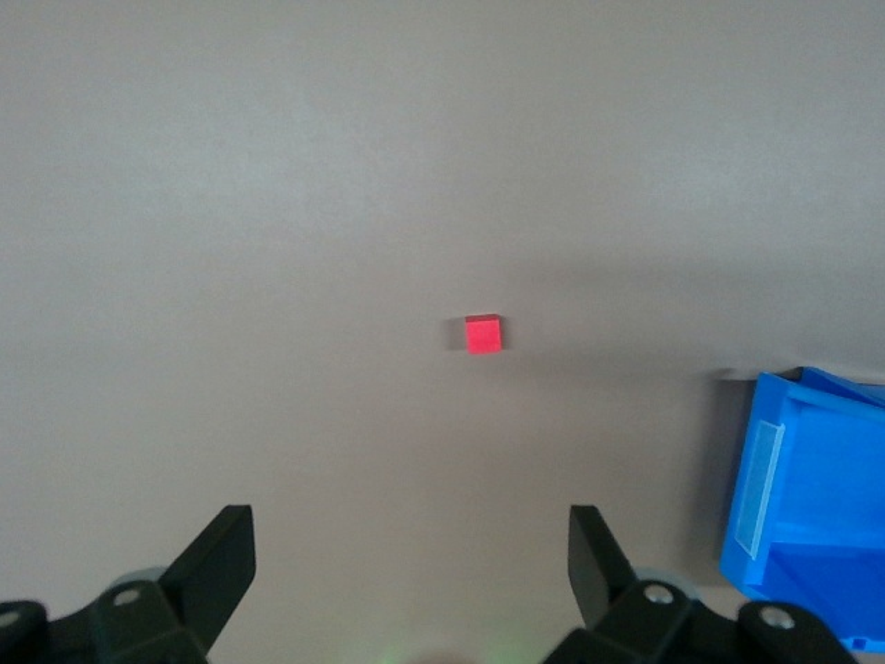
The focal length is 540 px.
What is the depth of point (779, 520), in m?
0.637
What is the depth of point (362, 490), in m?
0.635
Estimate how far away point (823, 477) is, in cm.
62.1
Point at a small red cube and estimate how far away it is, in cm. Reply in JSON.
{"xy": [480, 328], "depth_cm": 56.8}
